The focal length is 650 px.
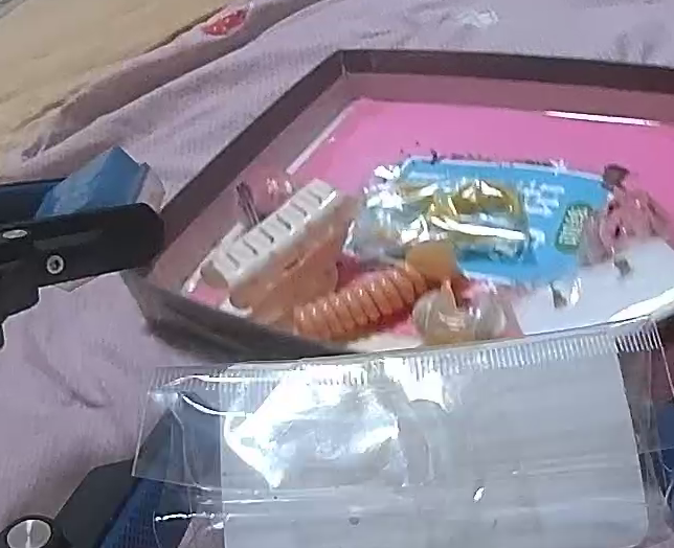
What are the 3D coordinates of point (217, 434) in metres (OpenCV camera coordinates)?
(-0.021, 0.027, 0.105)

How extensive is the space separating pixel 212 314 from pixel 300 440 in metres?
0.173

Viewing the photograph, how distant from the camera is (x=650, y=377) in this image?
10.0 cm

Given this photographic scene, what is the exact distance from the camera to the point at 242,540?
0.097 meters

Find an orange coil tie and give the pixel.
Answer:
[357, 305]

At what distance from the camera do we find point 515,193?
11.90 inches

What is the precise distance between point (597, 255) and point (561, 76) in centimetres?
16.5

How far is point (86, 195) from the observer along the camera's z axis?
19.1 centimetres

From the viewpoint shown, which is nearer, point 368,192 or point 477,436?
point 477,436

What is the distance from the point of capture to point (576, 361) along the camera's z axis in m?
0.103

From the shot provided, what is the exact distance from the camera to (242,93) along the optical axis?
0.478 meters

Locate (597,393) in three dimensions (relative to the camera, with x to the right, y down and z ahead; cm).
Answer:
(4.3, 2.1, 10.0)

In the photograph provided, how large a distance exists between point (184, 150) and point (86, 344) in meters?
0.170

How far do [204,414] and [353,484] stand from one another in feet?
0.092

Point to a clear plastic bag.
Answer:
(420, 460)

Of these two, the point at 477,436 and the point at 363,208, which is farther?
the point at 363,208

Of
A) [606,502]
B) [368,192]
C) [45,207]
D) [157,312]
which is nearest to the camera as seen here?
[606,502]

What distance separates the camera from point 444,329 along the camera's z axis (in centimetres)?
22.2

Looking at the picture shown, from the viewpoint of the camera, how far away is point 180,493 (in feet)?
0.328
